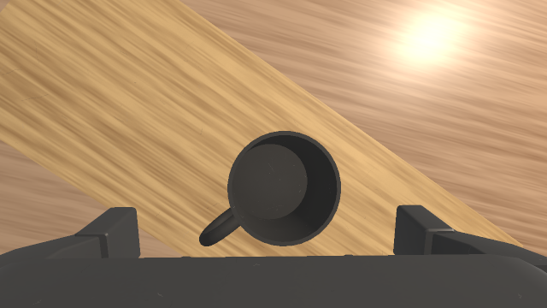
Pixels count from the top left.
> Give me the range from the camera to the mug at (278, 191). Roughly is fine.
Approximately 31 cm.
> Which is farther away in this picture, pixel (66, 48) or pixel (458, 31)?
Pixel (458, 31) is the farther one.
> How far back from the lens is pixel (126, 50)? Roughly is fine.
Maybe 30 cm.
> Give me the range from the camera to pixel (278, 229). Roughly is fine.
Around 26 cm.
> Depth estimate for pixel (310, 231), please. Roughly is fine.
Maybe 23 cm.
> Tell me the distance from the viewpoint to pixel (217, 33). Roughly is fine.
Looks like 31 cm.
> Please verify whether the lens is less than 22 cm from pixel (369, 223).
No.
